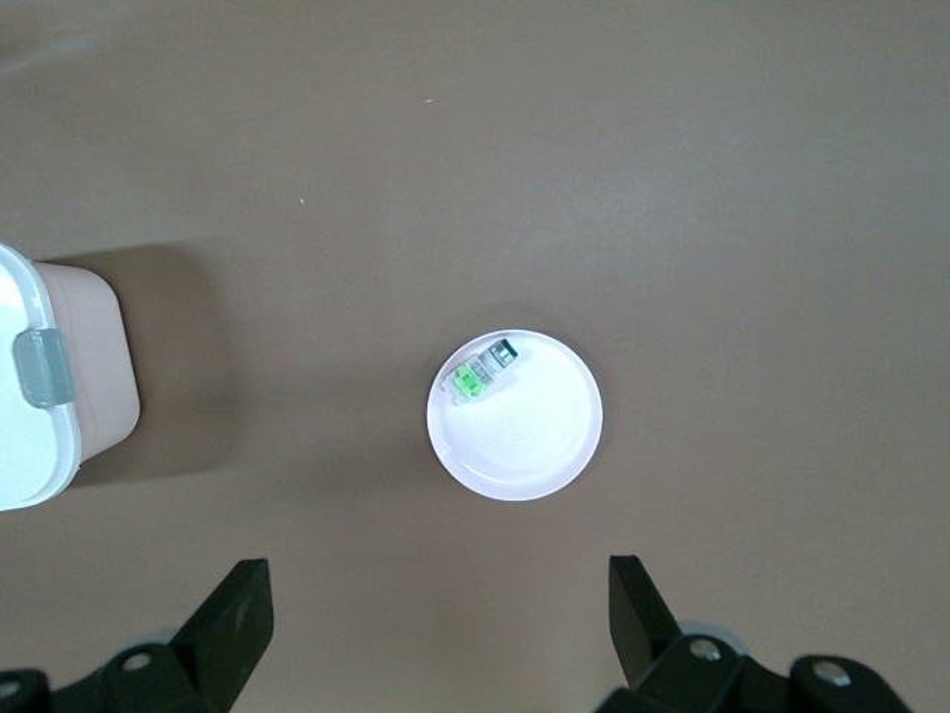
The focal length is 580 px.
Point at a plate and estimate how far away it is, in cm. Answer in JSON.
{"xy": [515, 444], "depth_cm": 62.5}
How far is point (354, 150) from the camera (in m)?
0.59
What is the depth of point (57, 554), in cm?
67.8
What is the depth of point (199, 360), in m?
0.64
